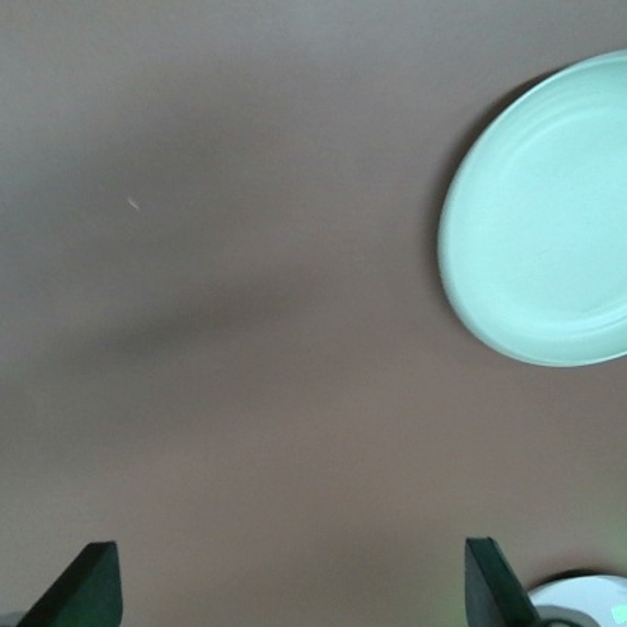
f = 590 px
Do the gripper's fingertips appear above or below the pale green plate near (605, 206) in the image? Below.
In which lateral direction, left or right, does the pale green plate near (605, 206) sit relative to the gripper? Right.
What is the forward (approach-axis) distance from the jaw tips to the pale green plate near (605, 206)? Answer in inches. 10.7 inches.
